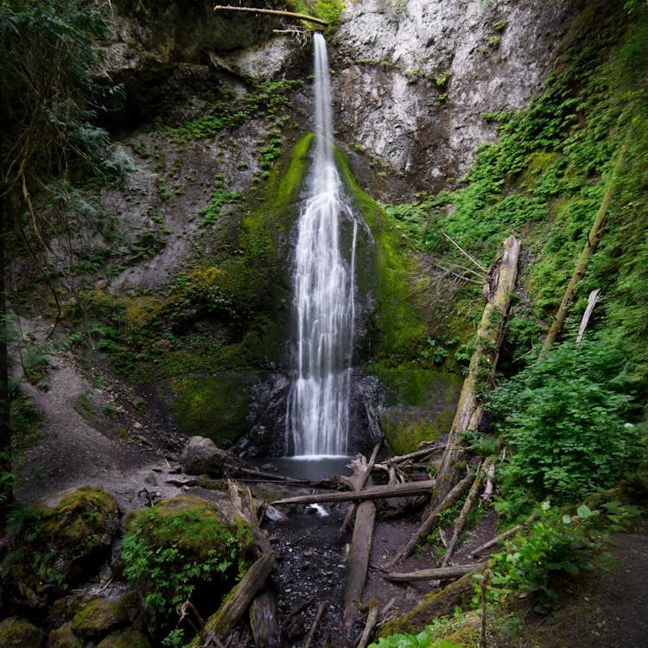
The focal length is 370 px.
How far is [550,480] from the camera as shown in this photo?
3.41 metres

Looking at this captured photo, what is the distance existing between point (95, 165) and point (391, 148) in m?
13.3

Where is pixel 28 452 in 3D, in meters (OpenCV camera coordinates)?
(-5.07, 2.20, 6.36)

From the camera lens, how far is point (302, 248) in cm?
1198

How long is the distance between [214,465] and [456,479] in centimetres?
498

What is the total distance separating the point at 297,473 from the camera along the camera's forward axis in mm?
9070

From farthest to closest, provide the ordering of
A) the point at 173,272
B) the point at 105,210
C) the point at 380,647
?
1. the point at 173,272
2. the point at 105,210
3. the point at 380,647

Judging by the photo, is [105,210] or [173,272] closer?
[105,210]

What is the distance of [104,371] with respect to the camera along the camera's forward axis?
9.88 m

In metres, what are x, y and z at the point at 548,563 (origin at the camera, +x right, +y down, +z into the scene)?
(1.27, 1.35, 2.09)

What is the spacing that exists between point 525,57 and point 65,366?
55.7ft

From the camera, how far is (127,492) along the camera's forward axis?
617cm

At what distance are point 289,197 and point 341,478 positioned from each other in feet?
32.0

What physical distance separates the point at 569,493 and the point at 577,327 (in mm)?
3378

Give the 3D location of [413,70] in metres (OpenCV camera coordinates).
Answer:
(3.79, -10.74, 15.67)

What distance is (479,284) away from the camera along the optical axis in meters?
9.68

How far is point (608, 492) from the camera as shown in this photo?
283cm

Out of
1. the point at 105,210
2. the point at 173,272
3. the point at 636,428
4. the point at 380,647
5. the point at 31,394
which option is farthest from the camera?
the point at 173,272

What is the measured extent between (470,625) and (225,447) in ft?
28.1

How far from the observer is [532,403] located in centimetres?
415

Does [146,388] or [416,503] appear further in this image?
[146,388]

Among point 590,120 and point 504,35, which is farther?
point 504,35

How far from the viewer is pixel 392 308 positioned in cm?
1096
